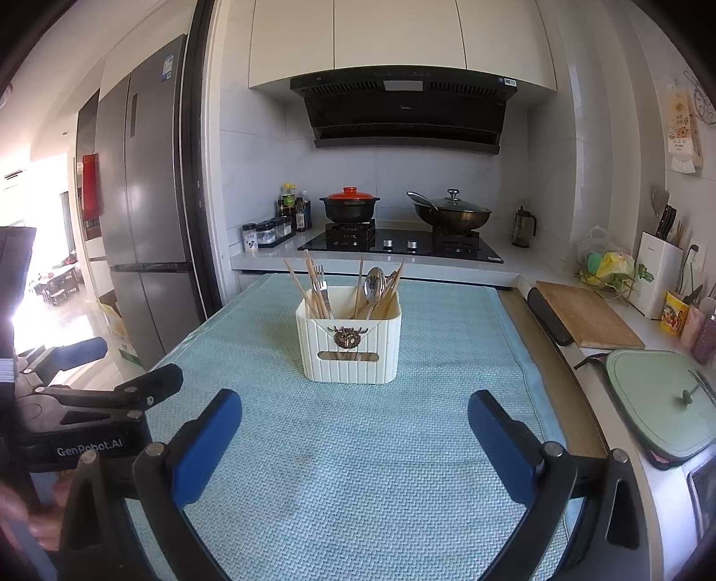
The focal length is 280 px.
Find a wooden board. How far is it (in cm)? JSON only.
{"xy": [585, 313], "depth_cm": 46.7}
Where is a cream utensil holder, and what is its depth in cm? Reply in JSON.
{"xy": [329, 355], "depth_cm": 42.2}
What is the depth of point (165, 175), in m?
0.791
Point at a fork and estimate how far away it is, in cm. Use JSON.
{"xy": [324, 295], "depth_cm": 49.4}
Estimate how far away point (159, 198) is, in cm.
84.1
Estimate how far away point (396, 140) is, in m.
1.062
